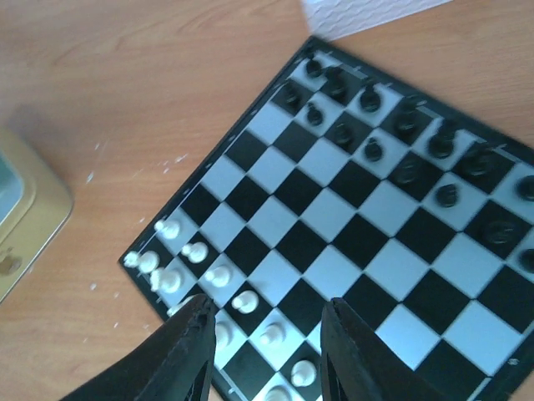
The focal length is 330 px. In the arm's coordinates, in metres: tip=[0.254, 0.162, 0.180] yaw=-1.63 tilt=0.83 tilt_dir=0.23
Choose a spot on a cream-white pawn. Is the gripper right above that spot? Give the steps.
Cream-white pawn: at (245, 302)
Going straight down, the gripper lands at: (338, 304)
Offset right in the image ≈ -0.068 m
Offset up in the image ≈ 0.001 m
Image right, in the arm's axes = (cos(yaw), sin(yaw)) = (cos(-1.63), sin(-1.63)) = (-0.059, -0.998)
Image up, in the arm's axes = (-sin(yaw), cos(yaw)) = (0.998, -0.059)
Move = offset right · image right + offset up · image up = -0.068 · (-0.059, -0.998) + 0.001 · (0.998, -0.059) = (0.005, 0.068) m
Goal = tip + move = (0.254, 0.162) + (0.005, 0.068) = (0.259, 0.230) m
Distance to move = √(0.005² + 0.068²) = 0.068 m
Lined up (within 0.02 m)? 0.068 ≥ 0.02, so no
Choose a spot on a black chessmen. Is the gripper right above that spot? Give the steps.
Black chessmen: at (370, 99)
Going straight down, the gripper lands at: (338, 304)
Offset right in the image ≈ 0.038 m
Offset up in the image ≈ 0.156 m
Image right, in the arm's axes = (cos(yaw), sin(yaw)) = (cos(-1.63), sin(-1.63)) = (-0.059, -0.998)
Image up, in the arm's axes = (-sin(yaw), cos(yaw)) = (0.998, -0.059)
Move = offset right · image right + offset up · image up = 0.038 · (-0.059, -0.998) + 0.156 · (0.998, -0.059) = (0.153, -0.047) m
Goal = tip + move = (0.254, 0.162) + (0.153, -0.047) = (0.407, 0.115) m
Distance to move = √(0.153² + (-0.047)²) = 0.160 m
Lined up (within 0.02 m)? 0.160 ≥ 0.02, so no
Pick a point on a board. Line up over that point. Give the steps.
Board: at (325, 205)
Going straight down, the gripper lands at: (338, 304)
Offset right in the image ≈ -0.004 m
Offset up in the image ≈ 0.075 m
Image right, in the arm's axes = (cos(yaw), sin(yaw)) = (cos(-1.63), sin(-1.63)) = (-0.059, -0.998)
Image up, in the arm's axes = (-sin(yaw), cos(yaw)) = (0.998, -0.059)
Move = offset right · image right + offset up · image up = -0.004 · (-0.059, -0.998) + 0.075 · (0.998, -0.059) = (0.075, 0.000) m
Goal = tip + move = (0.254, 0.162) + (0.075, 0.000) = (0.329, 0.162) m
Distance to move = √(0.075² + 0.000²) = 0.075 m
Lined up before the move (within 0.02 m)? 0.075 ≥ 0.02, so no
